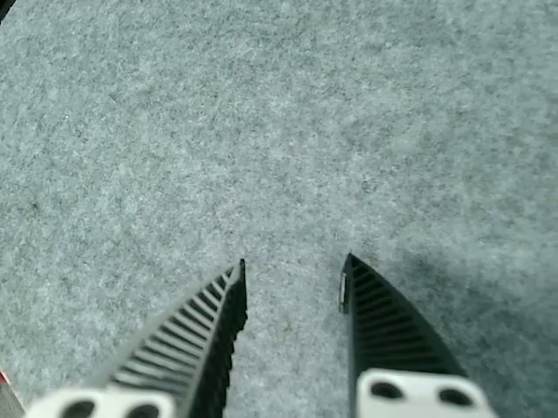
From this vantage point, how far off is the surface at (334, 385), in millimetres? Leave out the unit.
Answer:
148
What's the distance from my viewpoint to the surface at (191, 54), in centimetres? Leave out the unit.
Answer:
22.6
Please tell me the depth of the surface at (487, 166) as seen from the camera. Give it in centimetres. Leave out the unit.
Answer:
14.9
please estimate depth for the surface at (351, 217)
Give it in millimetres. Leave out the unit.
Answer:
163
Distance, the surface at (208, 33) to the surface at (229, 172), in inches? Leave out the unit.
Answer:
3.5
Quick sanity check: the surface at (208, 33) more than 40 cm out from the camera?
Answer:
No
